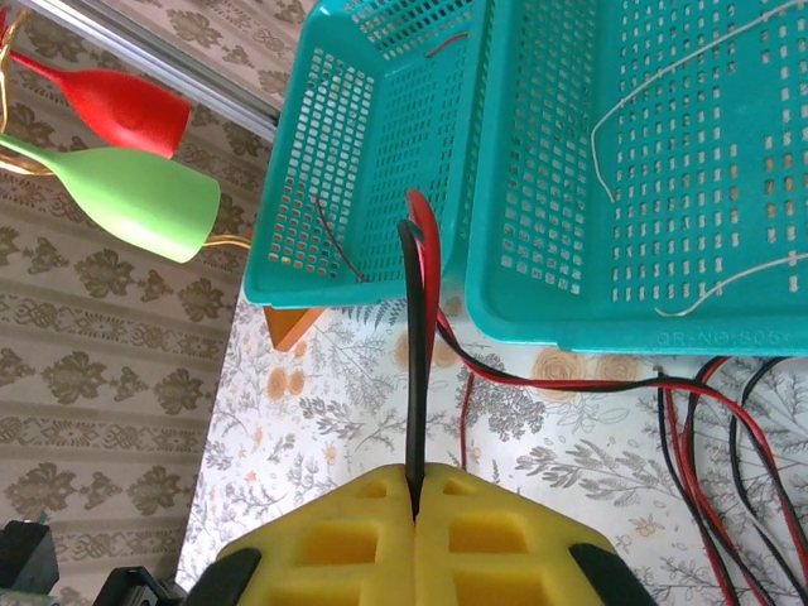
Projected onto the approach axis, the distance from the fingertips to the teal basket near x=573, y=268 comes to 0.250 metres.
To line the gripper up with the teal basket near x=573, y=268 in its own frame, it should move 0.116 metres to the right and 0.051 metres down.
